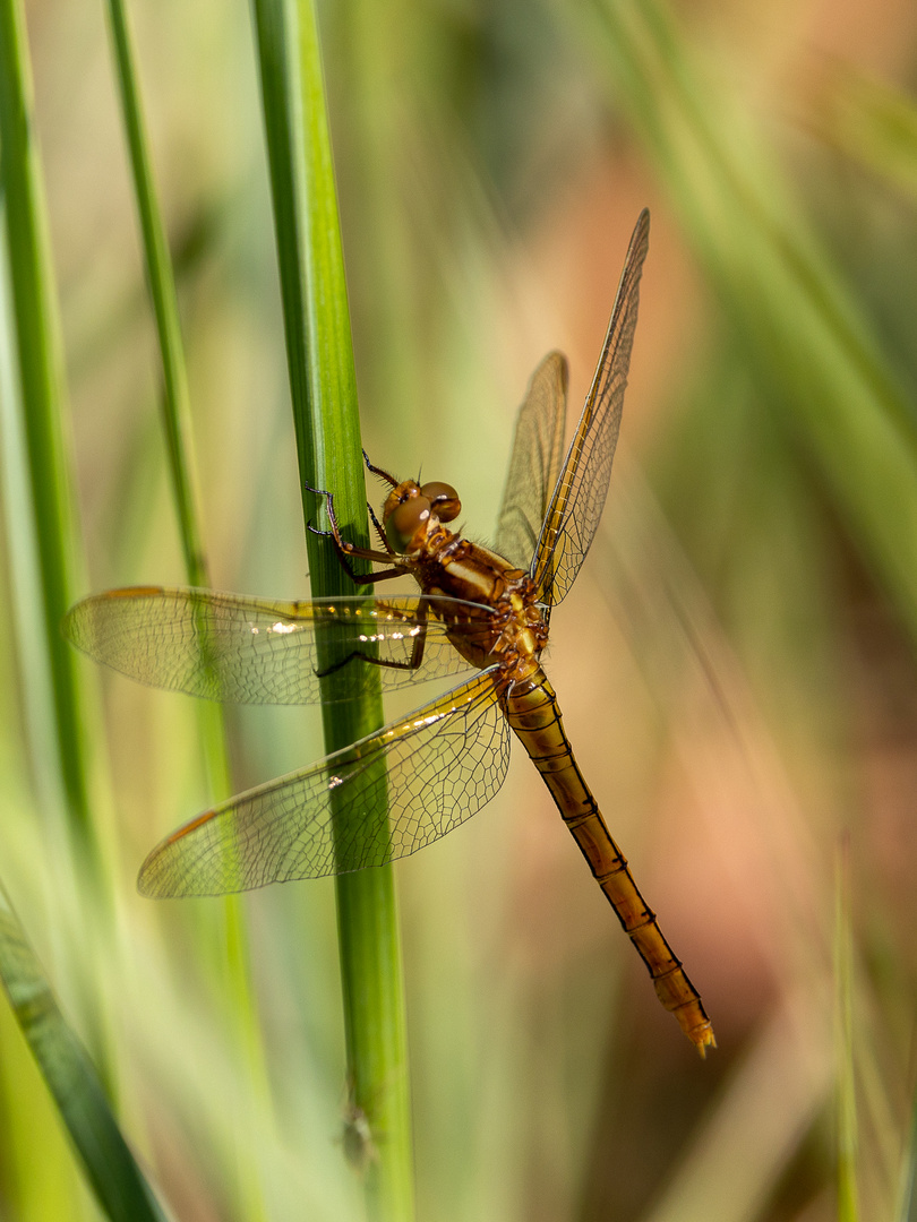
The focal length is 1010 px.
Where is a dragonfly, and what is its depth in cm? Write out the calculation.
Position in the image: (395, 656)
Endpoints: (194, 895), (645, 216)
Size in pixels = √((645 - 194)² + (895 - 216)²) = 815 px
Real size ≈ 5.1 cm
Depth = focal length · real size / size in pixels = 1010 · 5.1 / 815 = 6.3 cm
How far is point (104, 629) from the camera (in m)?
0.05
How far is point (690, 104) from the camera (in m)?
0.07
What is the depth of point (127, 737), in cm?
8.8
